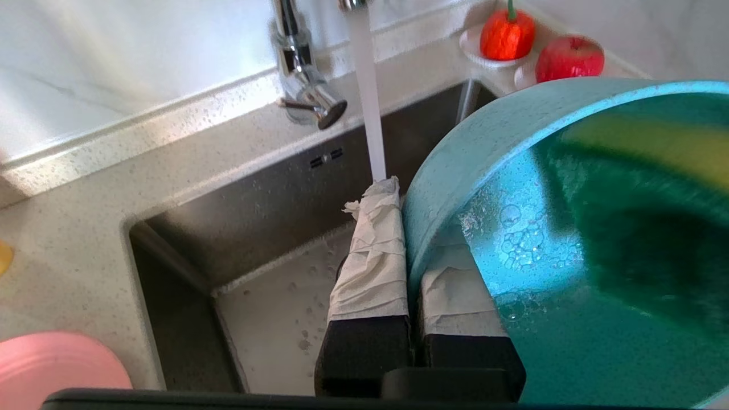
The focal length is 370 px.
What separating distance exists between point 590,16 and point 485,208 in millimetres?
472

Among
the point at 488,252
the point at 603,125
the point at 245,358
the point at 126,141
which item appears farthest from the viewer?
the point at 245,358

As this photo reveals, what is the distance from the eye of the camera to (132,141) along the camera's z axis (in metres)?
0.446

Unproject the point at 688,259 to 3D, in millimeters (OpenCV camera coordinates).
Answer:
(110, 17, 124)

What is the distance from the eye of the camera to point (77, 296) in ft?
1.172

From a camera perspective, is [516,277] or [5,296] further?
[5,296]

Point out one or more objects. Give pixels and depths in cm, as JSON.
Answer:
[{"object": "chrome tap", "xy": [301, 74], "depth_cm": 41.8}, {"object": "sink", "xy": [256, 216], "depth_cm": 51.5}, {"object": "teal-blue bowl", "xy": [570, 319], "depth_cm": 14.7}, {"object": "pink plate", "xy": [50, 365], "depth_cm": 31.1}]

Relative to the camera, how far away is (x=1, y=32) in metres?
0.320

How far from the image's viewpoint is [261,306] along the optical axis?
0.577m

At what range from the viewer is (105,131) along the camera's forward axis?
42.5 cm

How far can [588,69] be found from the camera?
1.425 ft

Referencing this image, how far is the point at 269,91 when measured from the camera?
0.498 m

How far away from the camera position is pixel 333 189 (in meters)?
0.563

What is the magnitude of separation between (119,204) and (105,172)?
0.189 ft

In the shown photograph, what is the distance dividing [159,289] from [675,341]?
0.442 metres

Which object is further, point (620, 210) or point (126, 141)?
point (126, 141)

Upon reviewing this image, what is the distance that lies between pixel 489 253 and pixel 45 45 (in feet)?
1.424

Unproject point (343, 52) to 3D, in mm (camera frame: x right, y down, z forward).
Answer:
(-30, -220, 514)
